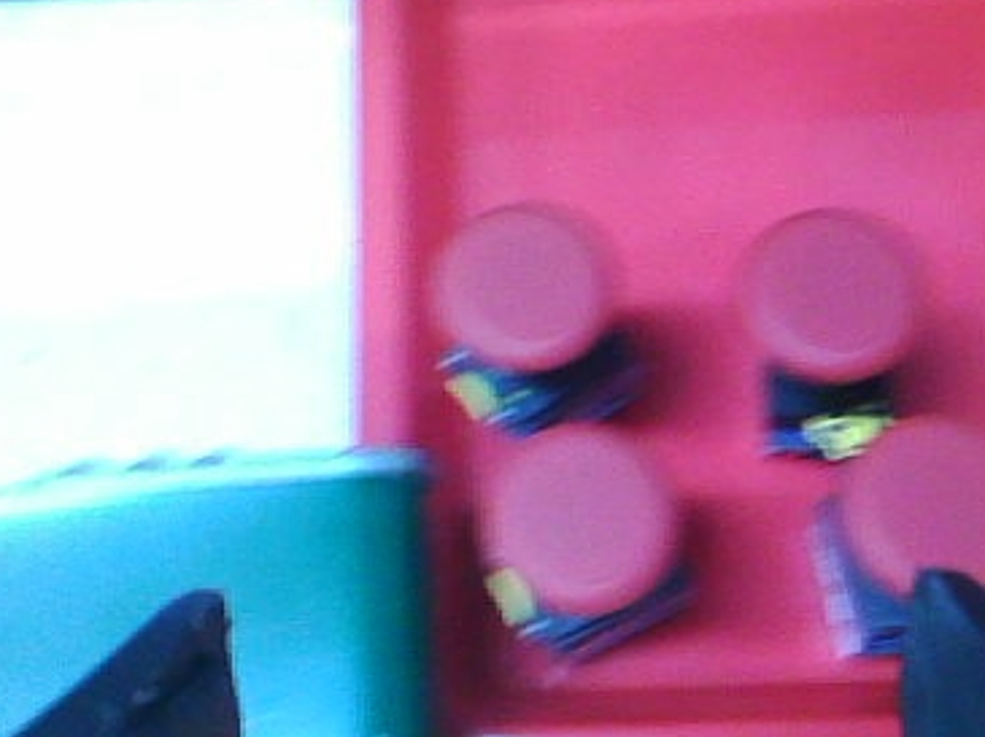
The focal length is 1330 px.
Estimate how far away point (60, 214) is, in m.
0.379
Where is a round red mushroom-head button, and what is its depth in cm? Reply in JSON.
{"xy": [578, 506], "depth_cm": 25.8}
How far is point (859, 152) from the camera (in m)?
0.368
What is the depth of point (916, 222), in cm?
35.9
